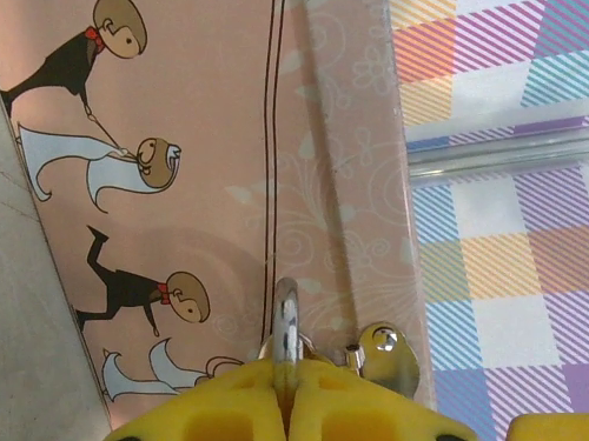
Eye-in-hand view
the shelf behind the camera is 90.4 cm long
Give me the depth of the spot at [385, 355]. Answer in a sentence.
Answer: From the lens, the spot at [385, 355] is about 10.0 cm away.
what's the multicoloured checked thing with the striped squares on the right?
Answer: a plaid patterned cloth or cover
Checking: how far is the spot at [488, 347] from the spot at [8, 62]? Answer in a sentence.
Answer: The vector from the spot at [488, 347] to the spot at [8, 62] has a length of 61.3 cm.
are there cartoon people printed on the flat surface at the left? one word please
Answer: yes
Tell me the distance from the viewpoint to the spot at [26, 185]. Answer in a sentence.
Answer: The distance between the lens and the spot at [26, 185] is 10.6 cm.
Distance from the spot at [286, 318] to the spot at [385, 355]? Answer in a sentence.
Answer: Taking depth into account, the spot at [385, 355] and the spot at [286, 318] are 2.7 cm apart.
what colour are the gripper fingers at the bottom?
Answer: yellow
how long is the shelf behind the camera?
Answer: 90.4 cm
